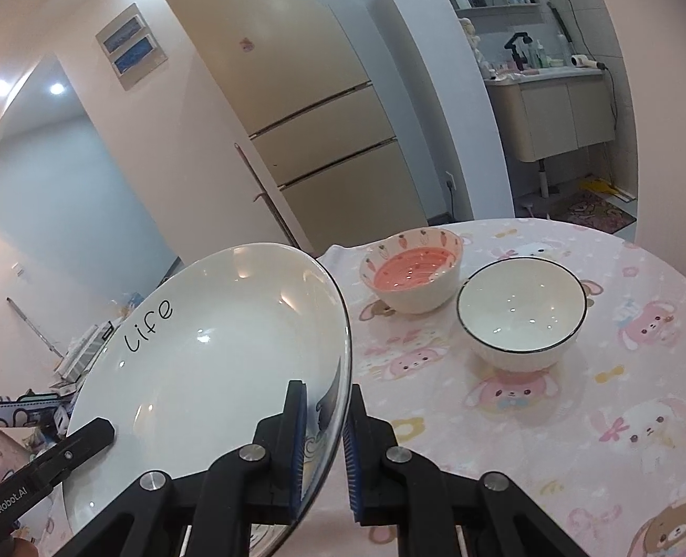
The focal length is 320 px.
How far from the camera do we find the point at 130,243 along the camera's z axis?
9.622 feet

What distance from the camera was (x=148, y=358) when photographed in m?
0.191

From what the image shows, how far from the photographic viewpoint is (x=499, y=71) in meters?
1.197

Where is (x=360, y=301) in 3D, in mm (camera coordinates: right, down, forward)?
(23, 30, 429)

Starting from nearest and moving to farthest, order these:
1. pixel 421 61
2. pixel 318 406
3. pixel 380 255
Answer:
pixel 318 406 < pixel 380 255 < pixel 421 61

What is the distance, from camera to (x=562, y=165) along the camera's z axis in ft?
5.523

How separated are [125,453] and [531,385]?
311 millimetres

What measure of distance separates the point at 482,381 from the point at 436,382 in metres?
0.044

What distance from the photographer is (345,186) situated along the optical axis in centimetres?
127.3

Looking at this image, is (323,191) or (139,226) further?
(139,226)

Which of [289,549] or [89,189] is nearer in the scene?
[289,549]

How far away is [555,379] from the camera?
0.225 meters

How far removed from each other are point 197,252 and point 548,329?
6.598ft

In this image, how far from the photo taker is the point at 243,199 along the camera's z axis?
1.742m

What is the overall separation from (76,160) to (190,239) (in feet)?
7.085

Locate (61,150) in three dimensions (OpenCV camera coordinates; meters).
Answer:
(-2.822, -1.428, 2.175)

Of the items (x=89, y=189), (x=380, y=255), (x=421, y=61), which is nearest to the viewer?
(x=380, y=255)

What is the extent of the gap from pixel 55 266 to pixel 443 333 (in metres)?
2.993

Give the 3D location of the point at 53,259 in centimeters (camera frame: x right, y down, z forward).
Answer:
(-243.9, -23.8, 192.1)

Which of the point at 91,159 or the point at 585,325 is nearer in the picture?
the point at 585,325

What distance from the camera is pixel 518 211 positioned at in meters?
1.713

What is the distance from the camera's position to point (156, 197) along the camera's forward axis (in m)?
1.696

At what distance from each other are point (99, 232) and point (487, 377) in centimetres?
346.4
